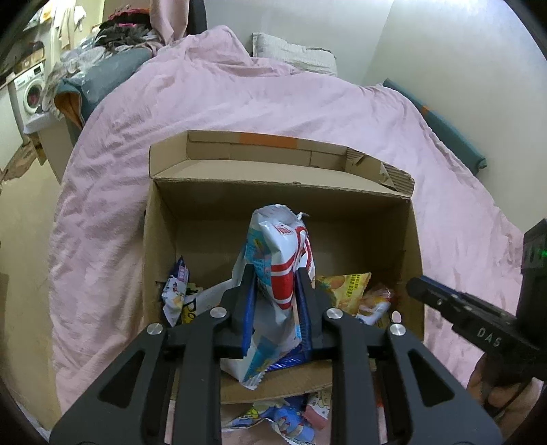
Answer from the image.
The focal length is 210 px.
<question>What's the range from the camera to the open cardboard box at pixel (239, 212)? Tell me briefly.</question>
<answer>The depth of the open cardboard box at pixel (239, 212) is 9.1 inches.</answer>
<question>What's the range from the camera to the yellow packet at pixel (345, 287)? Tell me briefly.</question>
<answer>The depth of the yellow packet at pixel (345, 287) is 7.4 inches.</answer>
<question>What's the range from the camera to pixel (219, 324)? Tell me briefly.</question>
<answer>The depth of pixel (219, 324) is 2.8 inches.</answer>
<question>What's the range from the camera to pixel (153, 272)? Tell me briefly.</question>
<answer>The depth of pixel (153, 272) is 5.7 inches.</answer>
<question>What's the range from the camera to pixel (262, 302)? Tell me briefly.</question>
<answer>The depth of pixel (262, 302) is 4.3 inches.</answer>
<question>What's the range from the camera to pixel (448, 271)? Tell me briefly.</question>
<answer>The depth of pixel (448, 271) is 13.2 inches.</answer>
